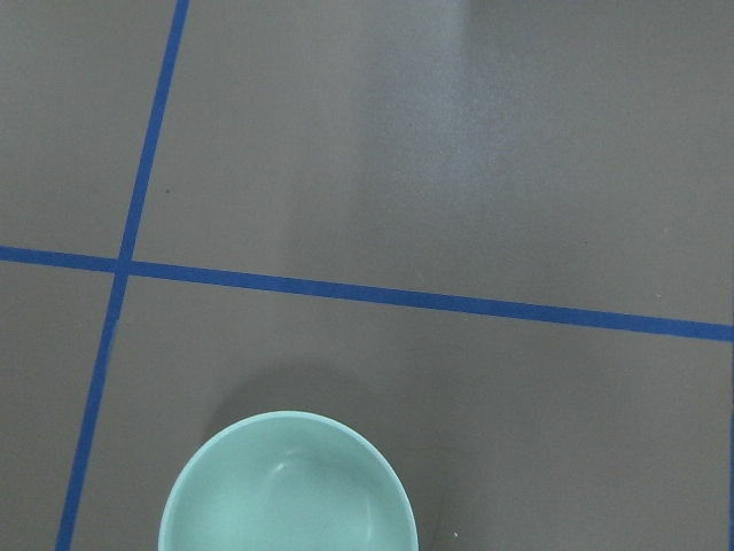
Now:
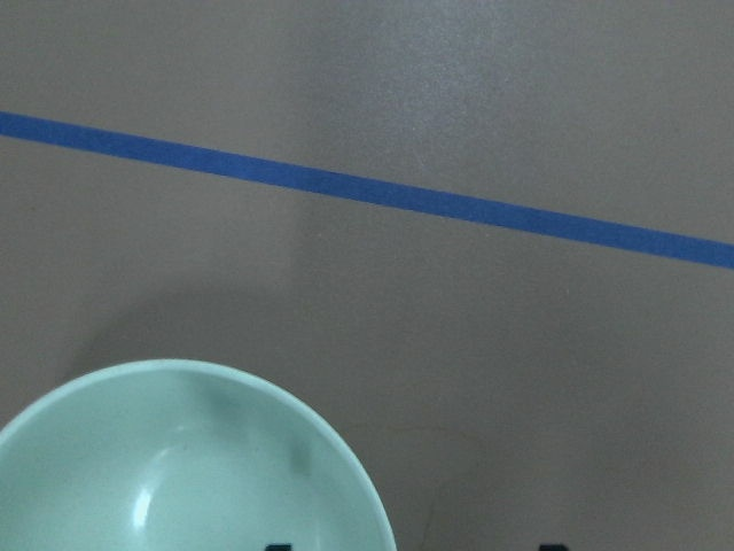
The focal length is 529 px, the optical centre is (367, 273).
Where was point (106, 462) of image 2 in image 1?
[242, 476]
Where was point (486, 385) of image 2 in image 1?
[473, 417]
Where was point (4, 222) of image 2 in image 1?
[167, 332]
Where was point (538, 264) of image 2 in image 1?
[501, 336]
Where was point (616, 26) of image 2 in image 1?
[541, 178]
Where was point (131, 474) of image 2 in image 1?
[255, 484]
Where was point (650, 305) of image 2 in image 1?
[578, 358]
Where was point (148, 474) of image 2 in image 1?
[268, 482]
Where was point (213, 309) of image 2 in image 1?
[297, 378]
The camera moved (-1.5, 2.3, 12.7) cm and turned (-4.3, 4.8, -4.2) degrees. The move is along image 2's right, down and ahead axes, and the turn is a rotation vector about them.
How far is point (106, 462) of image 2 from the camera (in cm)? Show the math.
In image 1: (242, 476)
Lens distortion: small
With the camera's turn undone = (242, 476) rotated by (4.3, -4.8, 4.2) degrees = (185, 425)
Shift in x = 185 - 106 = 79 px
Pixels from centre = 185 - 367 = -182 px
Depth = (focal length · move right - pixels from centre · move ahead) / shift = (529 · (-1.5) - (-182) · 12.7) / 79 = (-793.5 - (-2311.4)) / 79 = 1517.9 / 79 = 19.2 cm
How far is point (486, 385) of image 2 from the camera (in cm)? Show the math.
In image 1: (473, 417)
Lens distortion: small
With the camera's turn undone = (473, 417) rotated by (4.3, -4.8, 4.2) degrees = (417, 379)
Shift in x = 417 - 486 = -69 px
Pixels from centre = 417 - 367 = 50 px
Depth = (focal length · move right - pixels from centre · move ahead) / shift = (529 · (-1.5) - 50 · 12.7) / (-69) = (-793.5 - 635) / (-69) = -1428.5 / (-69) = 20.7 cm
